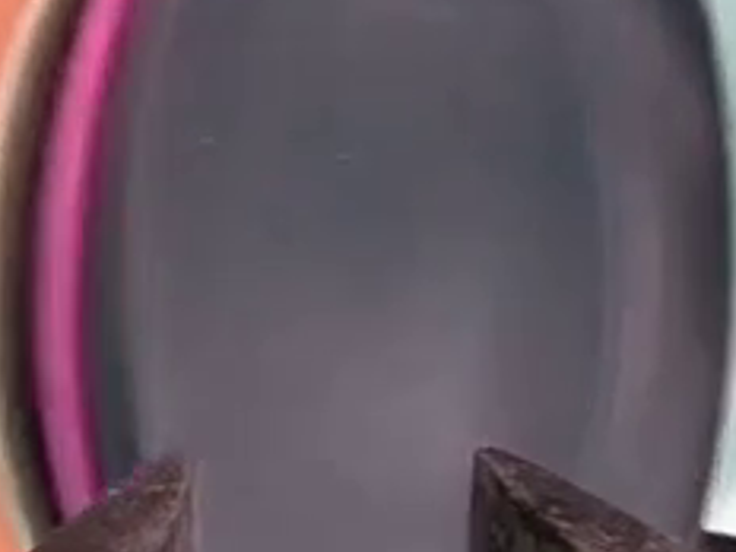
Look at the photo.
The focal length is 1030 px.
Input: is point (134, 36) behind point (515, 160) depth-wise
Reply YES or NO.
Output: NO.
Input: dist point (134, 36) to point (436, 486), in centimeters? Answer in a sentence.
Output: The Euclidean distance from point (134, 36) to point (436, 486) measures 11.7 cm.
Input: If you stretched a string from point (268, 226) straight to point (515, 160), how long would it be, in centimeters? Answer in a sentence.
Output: A straight line from point (268, 226) to point (515, 160) would be 7.1 cm long.
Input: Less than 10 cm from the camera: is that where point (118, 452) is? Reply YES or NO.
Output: NO.
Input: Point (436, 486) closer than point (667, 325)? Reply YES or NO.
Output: YES.
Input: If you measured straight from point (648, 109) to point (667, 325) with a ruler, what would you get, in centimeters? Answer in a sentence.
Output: The segment joining point (648, 109) and point (667, 325) has a length of 5.1 cm.
